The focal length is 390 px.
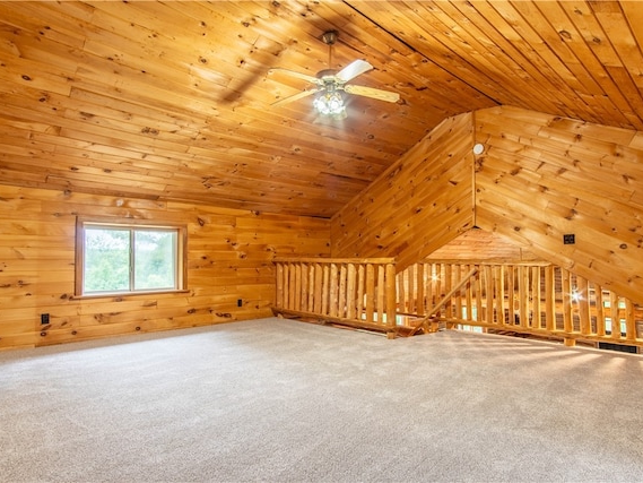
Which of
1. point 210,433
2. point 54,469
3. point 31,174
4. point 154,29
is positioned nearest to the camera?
point 54,469

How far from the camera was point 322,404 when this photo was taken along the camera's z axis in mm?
2649

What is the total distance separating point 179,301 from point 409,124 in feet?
13.3

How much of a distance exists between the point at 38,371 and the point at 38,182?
7.02 ft

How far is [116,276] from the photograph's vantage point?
5220 millimetres

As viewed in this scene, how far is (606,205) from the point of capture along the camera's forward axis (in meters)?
4.27

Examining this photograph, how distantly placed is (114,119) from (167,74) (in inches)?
30.4

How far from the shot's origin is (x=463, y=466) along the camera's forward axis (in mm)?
1856

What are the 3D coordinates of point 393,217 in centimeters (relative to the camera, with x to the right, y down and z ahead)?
(119, -39, 643)

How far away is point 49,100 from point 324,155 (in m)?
3.22

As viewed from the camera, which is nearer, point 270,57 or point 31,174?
point 270,57

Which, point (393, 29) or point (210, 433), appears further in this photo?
point (393, 29)

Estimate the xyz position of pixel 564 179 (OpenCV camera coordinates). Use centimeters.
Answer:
(286, -73, 458)

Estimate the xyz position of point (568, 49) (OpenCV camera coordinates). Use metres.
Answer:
(1.53, -1.18, 2.40)

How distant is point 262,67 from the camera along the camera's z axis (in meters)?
3.74

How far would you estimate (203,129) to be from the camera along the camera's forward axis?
14.4 ft

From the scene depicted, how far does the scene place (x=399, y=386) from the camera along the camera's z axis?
3.01 m

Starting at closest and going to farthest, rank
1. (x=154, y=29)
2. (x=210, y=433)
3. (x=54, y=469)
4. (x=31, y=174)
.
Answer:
(x=54, y=469) < (x=210, y=433) < (x=154, y=29) < (x=31, y=174)

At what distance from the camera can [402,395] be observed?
2.81 meters

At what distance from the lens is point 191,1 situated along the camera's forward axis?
2.97 meters

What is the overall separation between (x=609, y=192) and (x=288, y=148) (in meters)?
3.77

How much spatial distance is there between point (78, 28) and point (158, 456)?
2.99m
